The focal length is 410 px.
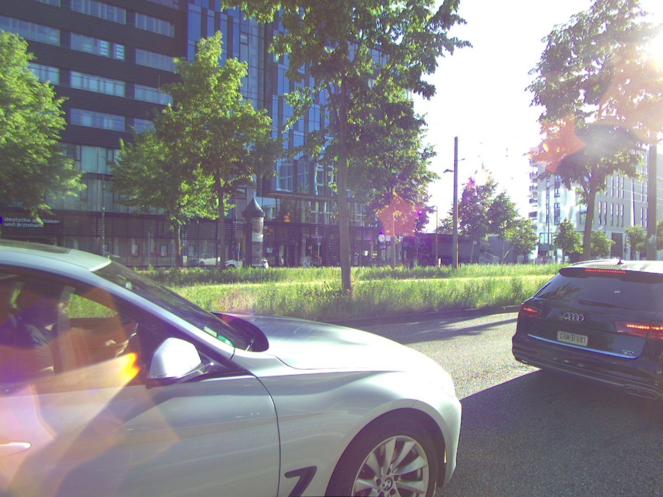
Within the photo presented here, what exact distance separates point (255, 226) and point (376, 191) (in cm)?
1020

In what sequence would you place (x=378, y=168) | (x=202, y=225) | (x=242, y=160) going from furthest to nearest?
(x=202, y=225)
(x=378, y=168)
(x=242, y=160)

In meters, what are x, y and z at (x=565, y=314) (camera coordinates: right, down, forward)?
(2.39, 0.65, 4.12)

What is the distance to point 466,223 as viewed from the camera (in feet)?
150

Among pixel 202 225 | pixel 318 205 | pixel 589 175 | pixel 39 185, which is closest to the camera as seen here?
pixel 589 175

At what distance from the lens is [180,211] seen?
2604 cm

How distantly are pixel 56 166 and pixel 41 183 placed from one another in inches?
52.0

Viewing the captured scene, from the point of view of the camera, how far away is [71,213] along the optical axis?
3762 centimetres

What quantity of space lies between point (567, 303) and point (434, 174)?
2036cm

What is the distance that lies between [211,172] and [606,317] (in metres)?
18.3

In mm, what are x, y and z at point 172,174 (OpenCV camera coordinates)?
(-6846, -3036, 17682)

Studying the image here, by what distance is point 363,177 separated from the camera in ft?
68.7

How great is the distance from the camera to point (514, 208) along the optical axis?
2807cm

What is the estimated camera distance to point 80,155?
1500 inches

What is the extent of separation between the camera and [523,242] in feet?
159

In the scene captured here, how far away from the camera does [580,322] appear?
417cm

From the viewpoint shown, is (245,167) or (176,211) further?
(176,211)

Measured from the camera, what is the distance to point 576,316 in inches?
158

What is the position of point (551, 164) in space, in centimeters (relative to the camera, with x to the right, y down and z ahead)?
(765, -281, 1408)

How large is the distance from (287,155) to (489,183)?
1518 inches

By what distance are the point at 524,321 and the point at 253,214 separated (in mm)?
26231

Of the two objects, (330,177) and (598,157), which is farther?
(598,157)
